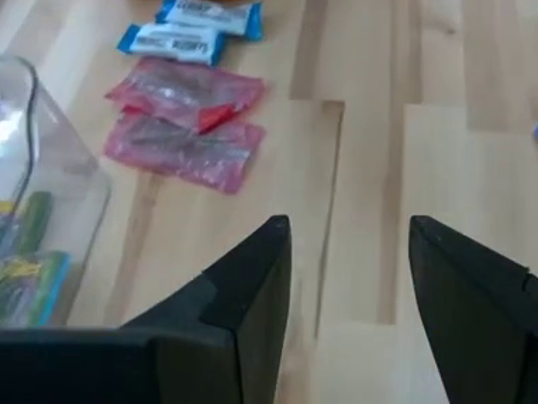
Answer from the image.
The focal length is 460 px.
**Question:** left or right to line up w/ the red candy packet at (195,95)?
**Answer:** Left.

**Question:** Along the line the hand is pointing, how far ahead of the fingertips does the red candy packet at (195,95) lie, in centimetres?
**Answer:** Roughly 24.7 cm.

